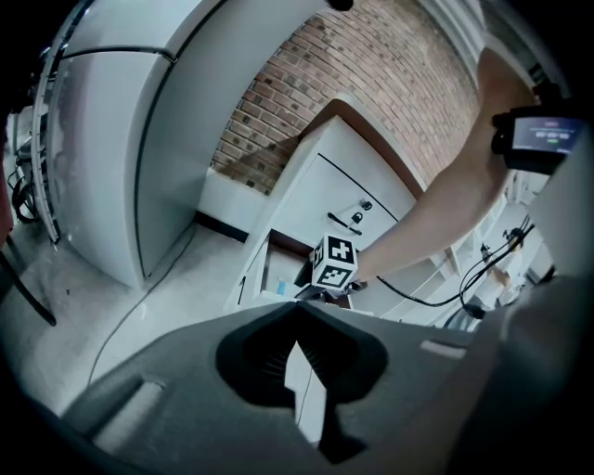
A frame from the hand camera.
Compute the depth of point x=330, y=109 in camera coordinates. Report lengths in centimeters.
20.7 centimetres
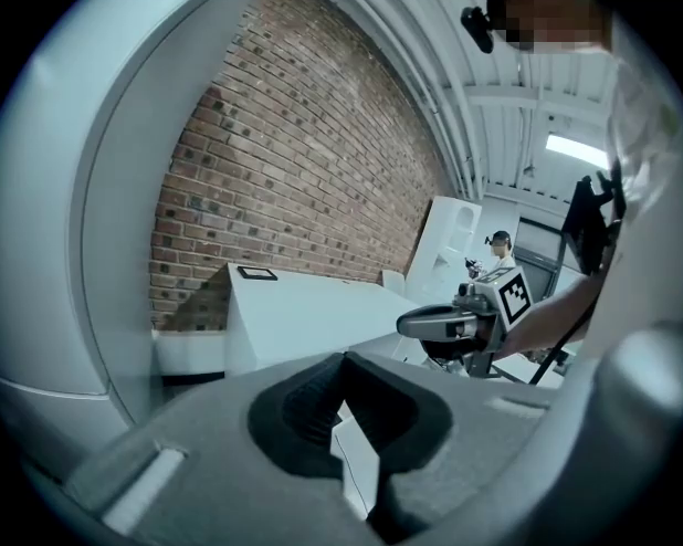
Compute the depth of point x=337, y=129 in camera coordinates. Report lengths in centimeters.
62.4 centimetres
